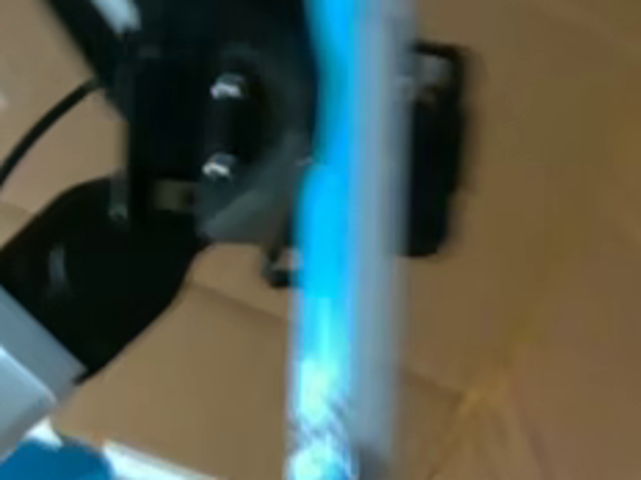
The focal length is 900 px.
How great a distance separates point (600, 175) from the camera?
849 millimetres

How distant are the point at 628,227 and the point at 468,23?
237 mm

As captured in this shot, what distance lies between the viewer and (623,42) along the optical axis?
2.664 feet

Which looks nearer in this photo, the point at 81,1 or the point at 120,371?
the point at 81,1

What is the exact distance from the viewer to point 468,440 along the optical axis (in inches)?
35.22

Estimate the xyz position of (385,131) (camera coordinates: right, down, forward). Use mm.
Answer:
(11, -17, 147)

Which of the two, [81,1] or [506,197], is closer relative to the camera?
[81,1]

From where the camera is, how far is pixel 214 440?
953 millimetres

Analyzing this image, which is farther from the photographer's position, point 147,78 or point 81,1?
point 81,1

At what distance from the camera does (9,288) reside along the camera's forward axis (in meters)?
0.35

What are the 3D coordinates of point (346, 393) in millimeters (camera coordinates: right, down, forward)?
(4, 24, 139)

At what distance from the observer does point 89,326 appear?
0.35 m

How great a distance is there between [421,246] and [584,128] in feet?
2.03

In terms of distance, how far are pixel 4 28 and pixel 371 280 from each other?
30.09 inches

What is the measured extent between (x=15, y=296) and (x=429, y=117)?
0.17 m

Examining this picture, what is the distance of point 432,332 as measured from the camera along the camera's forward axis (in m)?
0.91

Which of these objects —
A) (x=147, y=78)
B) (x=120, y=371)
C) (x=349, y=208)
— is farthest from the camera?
(x=120, y=371)

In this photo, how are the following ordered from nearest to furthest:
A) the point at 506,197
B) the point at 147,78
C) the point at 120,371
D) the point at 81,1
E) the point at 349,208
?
1. the point at 349,208
2. the point at 147,78
3. the point at 81,1
4. the point at 506,197
5. the point at 120,371

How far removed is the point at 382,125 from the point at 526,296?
77.4 centimetres

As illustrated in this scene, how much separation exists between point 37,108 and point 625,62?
21.08 inches

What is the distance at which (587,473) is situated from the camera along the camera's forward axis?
62.0cm

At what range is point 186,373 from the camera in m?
0.93

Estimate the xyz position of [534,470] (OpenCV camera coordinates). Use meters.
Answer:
(0.176, 0.188, 0.707)
